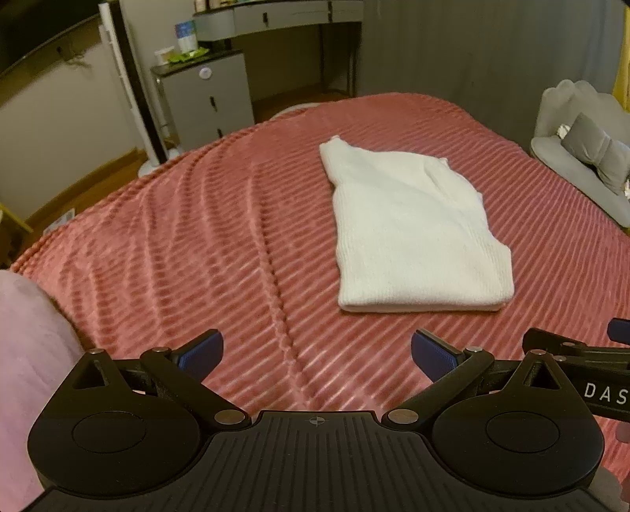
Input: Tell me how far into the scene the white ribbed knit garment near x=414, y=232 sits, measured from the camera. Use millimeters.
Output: Around 301mm.
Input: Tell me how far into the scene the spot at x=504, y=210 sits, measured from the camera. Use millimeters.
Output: Around 392mm.
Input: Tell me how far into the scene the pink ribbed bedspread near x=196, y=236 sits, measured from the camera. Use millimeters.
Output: Around 366mm.
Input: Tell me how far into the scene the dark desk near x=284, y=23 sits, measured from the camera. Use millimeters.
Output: Around 1084mm.
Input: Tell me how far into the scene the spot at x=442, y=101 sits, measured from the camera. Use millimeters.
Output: Around 656mm.
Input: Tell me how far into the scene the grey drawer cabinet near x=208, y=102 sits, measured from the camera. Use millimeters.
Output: Around 1172mm.
